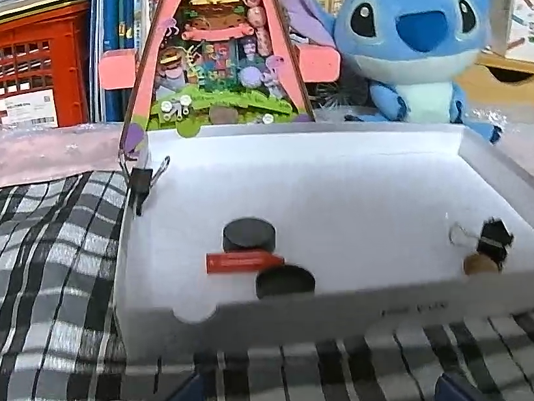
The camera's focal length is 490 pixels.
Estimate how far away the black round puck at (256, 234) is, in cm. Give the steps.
True span: about 3.3 cm
Opposite edges: (223, 234), (275, 235)
Apparent span = sqrt((275 - 223)^2 + (235 - 234)^2) = 52 px
Depth = focal length * true span / apparent span = 490 * 3.3 / 52 = 31.1 cm
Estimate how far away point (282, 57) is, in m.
0.391
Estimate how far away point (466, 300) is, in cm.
25.5
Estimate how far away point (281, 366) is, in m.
0.230
